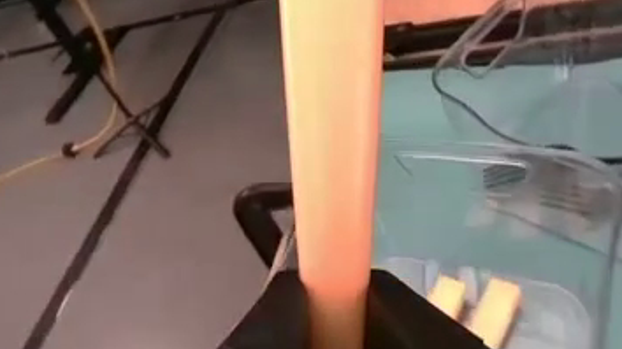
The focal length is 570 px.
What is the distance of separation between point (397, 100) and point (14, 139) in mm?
2542

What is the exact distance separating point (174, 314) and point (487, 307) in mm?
1351

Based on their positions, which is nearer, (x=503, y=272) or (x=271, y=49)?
(x=503, y=272)

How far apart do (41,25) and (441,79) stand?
3.513 m

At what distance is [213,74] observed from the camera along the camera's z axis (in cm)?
237.5

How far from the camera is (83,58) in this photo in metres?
2.600

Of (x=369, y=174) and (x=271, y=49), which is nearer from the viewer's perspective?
(x=369, y=174)

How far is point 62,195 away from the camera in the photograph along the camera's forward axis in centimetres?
213.5

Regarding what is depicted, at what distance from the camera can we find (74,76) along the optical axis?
2780 millimetres

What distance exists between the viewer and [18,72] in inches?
121.82

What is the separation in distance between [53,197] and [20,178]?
307mm

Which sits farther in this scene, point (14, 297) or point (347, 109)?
point (14, 297)

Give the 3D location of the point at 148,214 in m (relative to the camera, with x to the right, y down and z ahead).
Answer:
(-0.555, 0.138, 1.895)

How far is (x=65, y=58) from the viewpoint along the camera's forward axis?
3.003 metres

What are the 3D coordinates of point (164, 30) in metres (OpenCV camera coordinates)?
(-0.733, -0.712, 2.802)

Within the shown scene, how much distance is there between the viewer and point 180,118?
2.228 m

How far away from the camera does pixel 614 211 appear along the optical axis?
374 millimetres
